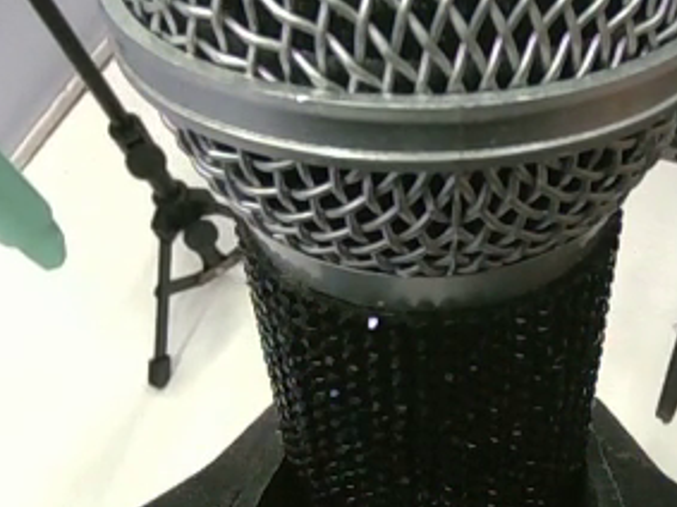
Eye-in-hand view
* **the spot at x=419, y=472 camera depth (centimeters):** 10
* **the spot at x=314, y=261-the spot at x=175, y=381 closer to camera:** spot at x=314, y=261
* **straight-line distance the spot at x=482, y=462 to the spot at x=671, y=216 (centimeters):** 58
